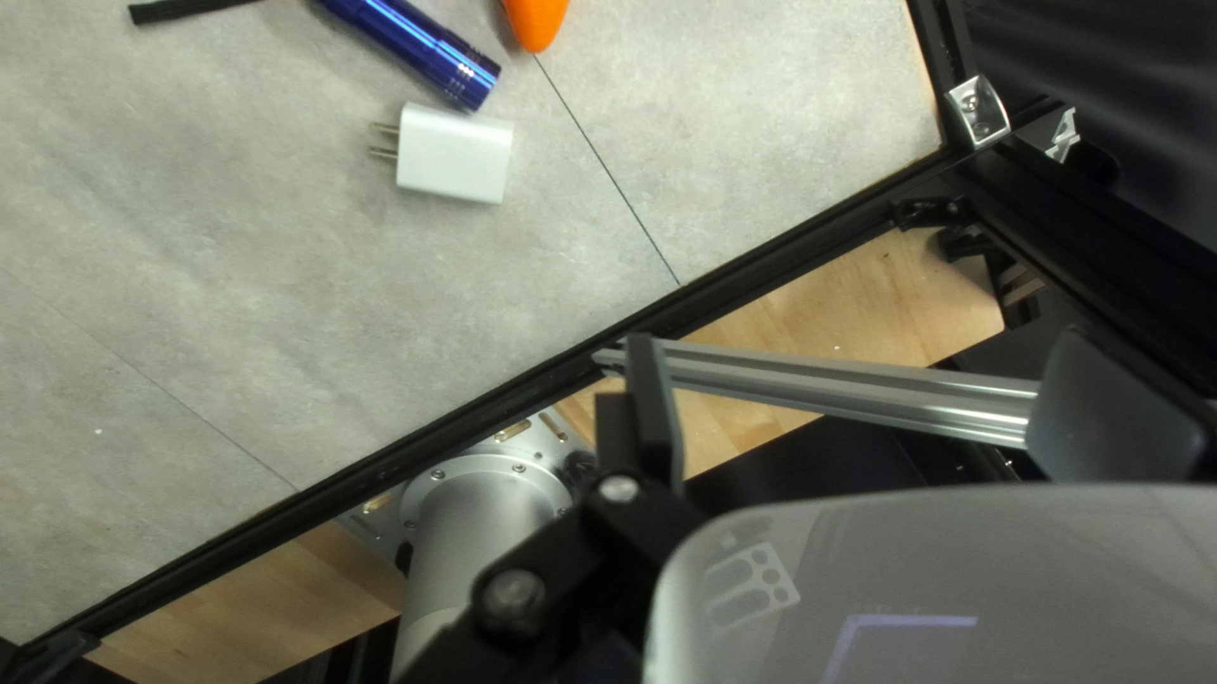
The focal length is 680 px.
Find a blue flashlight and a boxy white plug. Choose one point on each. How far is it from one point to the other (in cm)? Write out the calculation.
Blue flashlight: at (466, 67), depth ≈ 30.8 cm
Boxy white plug: at (450, 155), depth ≈ 32.5 cm
Offset in the image plane ≈ 3.7 cm
Depth offset = 32.5 − 30.8 = 1.7 cm
Distance = √(offset in the image plane² + depth offset²) = √(3.7² + 1.7²) = 4.1 cm
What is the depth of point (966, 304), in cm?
42.9
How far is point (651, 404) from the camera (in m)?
0.120
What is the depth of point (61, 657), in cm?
52.5
